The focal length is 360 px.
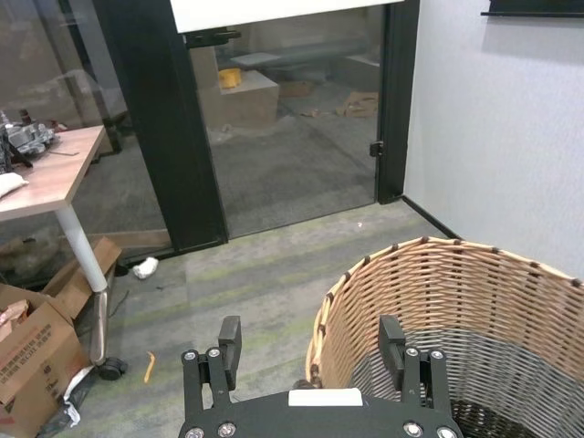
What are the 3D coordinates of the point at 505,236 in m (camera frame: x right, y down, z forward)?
(0.875, 0.057, 1.427)

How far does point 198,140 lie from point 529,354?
1.47m

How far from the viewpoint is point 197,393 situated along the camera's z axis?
4.97 inches

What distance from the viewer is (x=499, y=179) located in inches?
54.59

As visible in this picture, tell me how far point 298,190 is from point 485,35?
3.428 ft

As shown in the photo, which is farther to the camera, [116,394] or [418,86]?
[418,86]

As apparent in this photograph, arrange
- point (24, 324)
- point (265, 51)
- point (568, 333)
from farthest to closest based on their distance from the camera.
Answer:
point (265, 51)
point (24, 324)
point (568, 333)

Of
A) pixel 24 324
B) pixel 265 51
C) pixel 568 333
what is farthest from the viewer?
pixel 265 51

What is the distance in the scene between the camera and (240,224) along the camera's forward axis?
1908 millimetres

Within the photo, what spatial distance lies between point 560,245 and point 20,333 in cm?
174.1

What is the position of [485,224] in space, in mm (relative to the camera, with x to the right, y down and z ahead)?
(843, 10, 1516)

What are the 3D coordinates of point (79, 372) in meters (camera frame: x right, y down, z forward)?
(-0.726, 0.524, 1.238)

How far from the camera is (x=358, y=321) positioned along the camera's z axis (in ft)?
1.34

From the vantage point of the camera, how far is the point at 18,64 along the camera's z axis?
4.198 feet

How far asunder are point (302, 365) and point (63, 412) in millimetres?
806

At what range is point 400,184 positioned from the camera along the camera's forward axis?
2053mm

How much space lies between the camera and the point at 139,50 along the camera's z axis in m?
1.35

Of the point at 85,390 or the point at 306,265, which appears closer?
the point at 85,390

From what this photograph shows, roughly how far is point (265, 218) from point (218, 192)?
308 millimetres

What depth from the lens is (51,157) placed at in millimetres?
1146

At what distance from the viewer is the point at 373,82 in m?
1.74

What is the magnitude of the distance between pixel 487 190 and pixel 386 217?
1.938 ft

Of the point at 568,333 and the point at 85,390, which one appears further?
the point at 85,390
